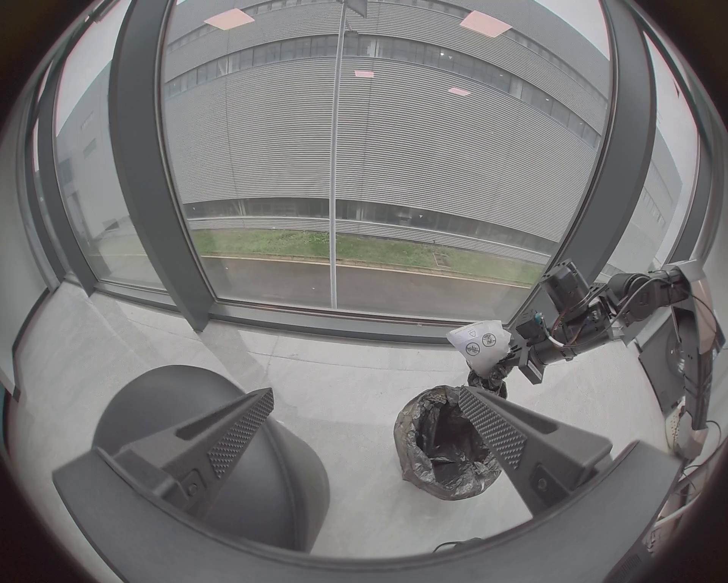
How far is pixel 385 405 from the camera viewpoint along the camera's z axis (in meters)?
0.596

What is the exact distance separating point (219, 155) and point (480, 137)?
0.720 meters

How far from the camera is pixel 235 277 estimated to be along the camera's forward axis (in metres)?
0.713

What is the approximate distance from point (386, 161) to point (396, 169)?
0.032 meters

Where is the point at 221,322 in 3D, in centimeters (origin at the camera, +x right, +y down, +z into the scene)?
(-64.5, 12.8, 76.2)

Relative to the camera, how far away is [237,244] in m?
0.616

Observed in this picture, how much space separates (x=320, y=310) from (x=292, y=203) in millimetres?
432

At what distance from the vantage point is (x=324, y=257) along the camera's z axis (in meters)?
0.646

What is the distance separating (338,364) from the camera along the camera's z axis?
2.276ft

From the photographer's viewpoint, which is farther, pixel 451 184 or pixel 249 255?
pixel 249 255

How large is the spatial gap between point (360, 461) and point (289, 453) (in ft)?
1.405

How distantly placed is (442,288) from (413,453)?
1.816ft

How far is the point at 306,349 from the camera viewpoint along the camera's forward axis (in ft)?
2.376

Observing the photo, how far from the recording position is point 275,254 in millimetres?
642

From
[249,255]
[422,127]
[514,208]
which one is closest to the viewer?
[422,127]

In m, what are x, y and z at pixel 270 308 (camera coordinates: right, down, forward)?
(-0.404, 0.065, 0.793)

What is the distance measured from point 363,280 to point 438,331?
0.380 m

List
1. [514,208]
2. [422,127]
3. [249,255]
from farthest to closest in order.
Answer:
[249,255], [514,208], [422,127]

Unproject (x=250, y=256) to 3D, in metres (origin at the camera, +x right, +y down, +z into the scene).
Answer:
(-0.417, -0.135, 0.649)

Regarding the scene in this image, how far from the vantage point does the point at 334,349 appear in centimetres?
73.7

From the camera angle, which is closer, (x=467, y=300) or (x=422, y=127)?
(x=422, y=127)

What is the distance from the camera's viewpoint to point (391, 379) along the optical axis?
2.182ft

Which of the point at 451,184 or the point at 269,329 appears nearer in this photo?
the point at 451,184
